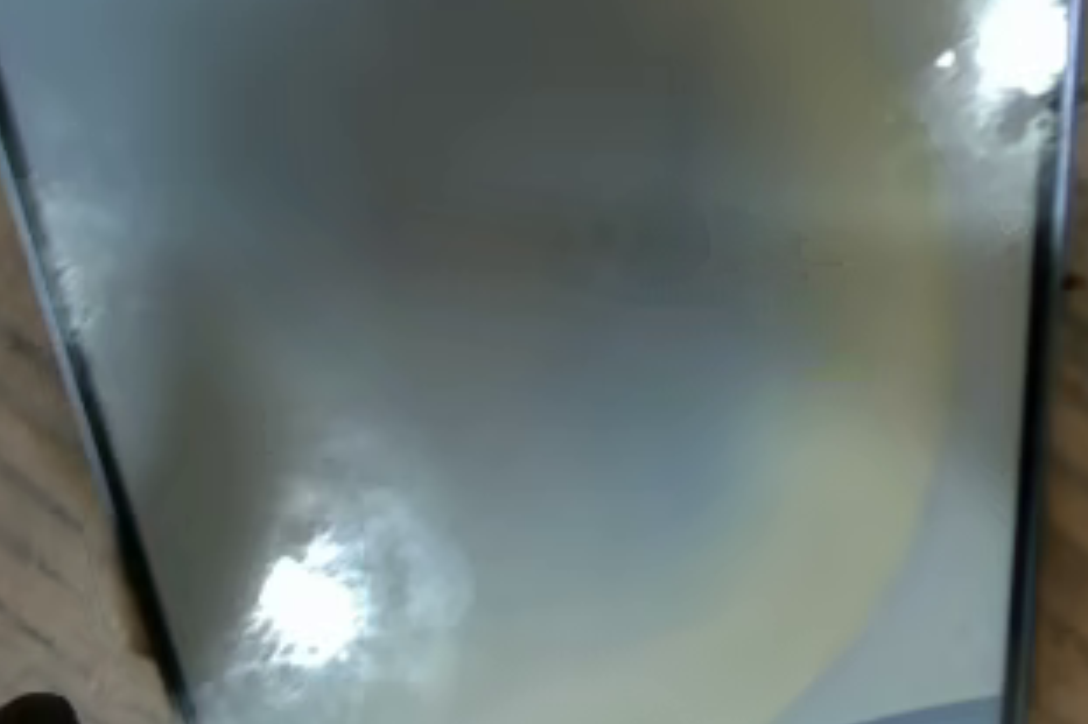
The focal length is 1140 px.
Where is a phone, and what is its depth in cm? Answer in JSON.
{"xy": [523, 43], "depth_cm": 8.3}
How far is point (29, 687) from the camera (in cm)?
10.7
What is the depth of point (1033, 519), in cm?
10.2
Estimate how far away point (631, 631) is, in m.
0.101
